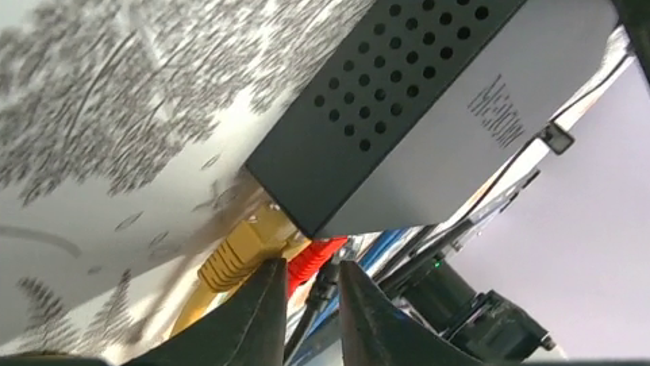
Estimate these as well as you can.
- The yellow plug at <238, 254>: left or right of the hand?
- Looks like left.
